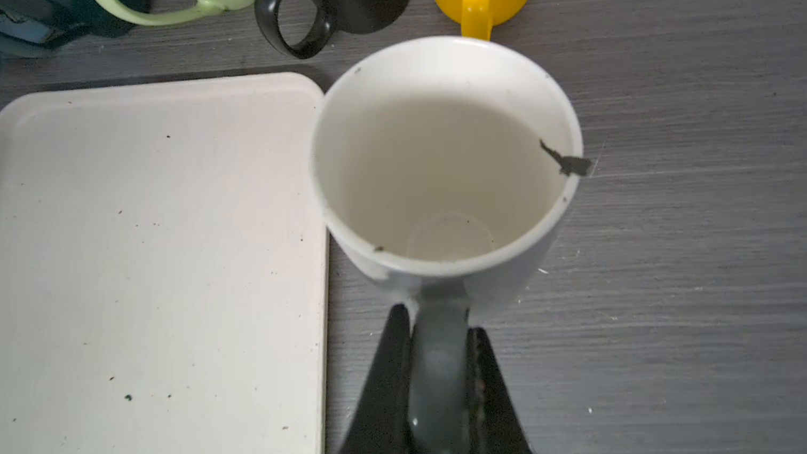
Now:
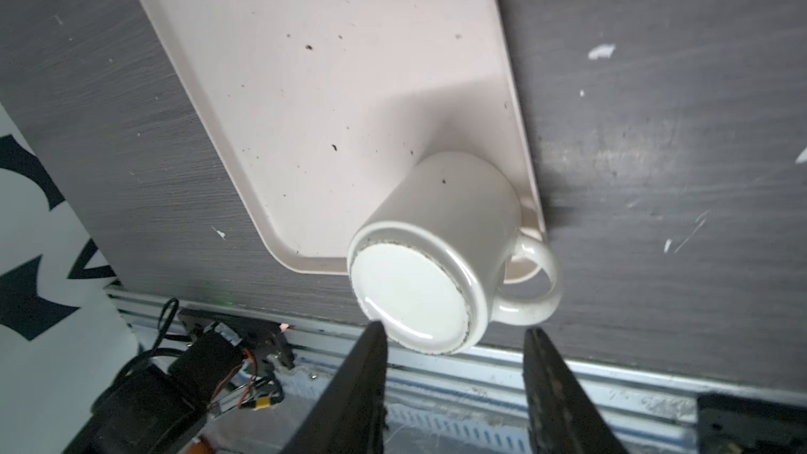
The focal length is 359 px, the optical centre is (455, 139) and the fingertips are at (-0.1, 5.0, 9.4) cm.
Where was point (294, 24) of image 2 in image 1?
[126, 369]
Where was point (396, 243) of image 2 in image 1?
out of view
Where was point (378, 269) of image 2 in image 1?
out of view
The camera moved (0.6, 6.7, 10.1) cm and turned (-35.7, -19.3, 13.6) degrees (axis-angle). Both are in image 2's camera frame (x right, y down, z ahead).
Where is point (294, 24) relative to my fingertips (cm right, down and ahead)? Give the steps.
Same point in image 1: (126, 369)
Lens distortion: small, but non-square pixels can throw off triangulation
Depth: about 24.5 cm
Right of the camera: about -10.9 cm
Down from the camera: about -7.4 cm
From the fingertips = (right, down, depth) - fingertips = (-10.9, -7.4, 24.5) - (-0.1, 5.0, 9.4) = (-10.8, -12.4, 15.1) cm
Between the fingers? no
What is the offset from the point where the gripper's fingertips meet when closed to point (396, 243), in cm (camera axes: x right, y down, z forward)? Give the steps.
Same point in image 1: out of view, so can't triangulate
Depth: about 17.1 cm
Right of the camera: about -2.8 cm
Down from the camera: about 4.6 cm
From the fingertips = (right, down, depth) - fingertips = (-2.8, 4.6, 17.1) - (-0.1, 5.0, 9.4) = (-2.7, -0.4, 7.7) cm
Between the fingers? no
